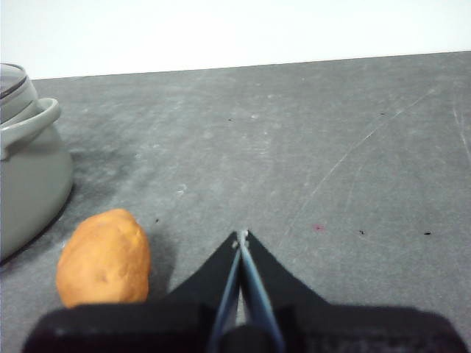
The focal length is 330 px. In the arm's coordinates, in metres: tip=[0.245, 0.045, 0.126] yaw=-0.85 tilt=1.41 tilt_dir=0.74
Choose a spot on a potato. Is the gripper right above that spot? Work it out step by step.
Potato: pixel (104, 257)
Going straight down, the gripper lands: below the image
Offset right in the image ≈ -0.098 m
Offset up in the image ≈ 0.065 m
Image right, in the arm's axes = (cos(yaw), sin(yaw)) = (cos(-0.85), sin(-0.85)) = (0.660, -0.751)
Image up, in the arm's axes = (-sin(yaw), cos(yaw)) = (0.751, 0.660)
Move = offset right × image right + offset up × image up = -0.098 × (0.660, -0.751) + 0.065 × (0.751, 0.660) = (-0.016, 0.116) m
Goal = tip + move = (0.245, 0.045) + (-0.016, 0.116) = (0.229, 0.161) m
Distance to move = √((-0.016)² + 0.116²) = 0.117 m
Lined up (within 0.02 m)? 0.117 ≥ 0.02, so no
